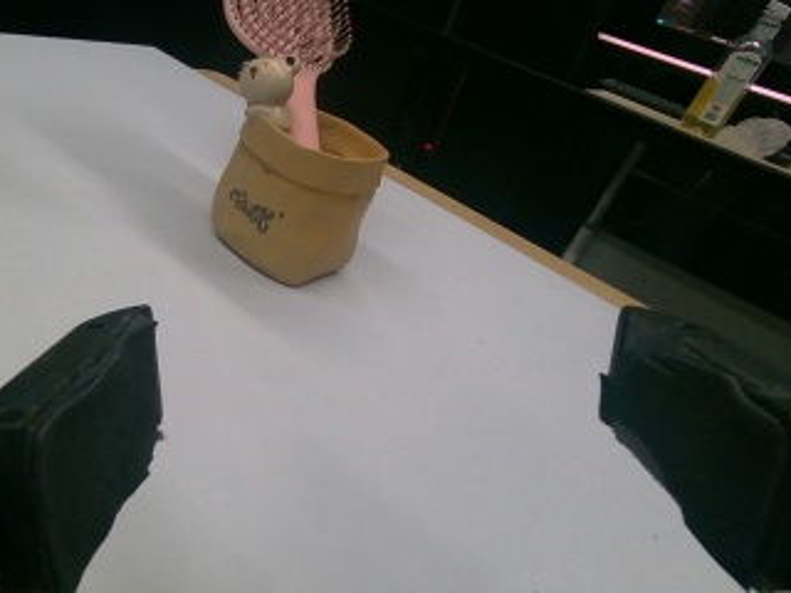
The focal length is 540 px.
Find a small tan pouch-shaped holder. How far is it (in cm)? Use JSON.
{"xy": [292, 191], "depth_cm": 26.6}
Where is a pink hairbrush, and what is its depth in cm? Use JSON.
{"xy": [283, 28], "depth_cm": 29.8}
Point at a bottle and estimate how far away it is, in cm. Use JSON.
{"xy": [747, 55], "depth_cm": 103.1}
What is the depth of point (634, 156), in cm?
146.6
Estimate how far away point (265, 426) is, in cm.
20.7
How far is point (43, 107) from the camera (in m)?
0.39
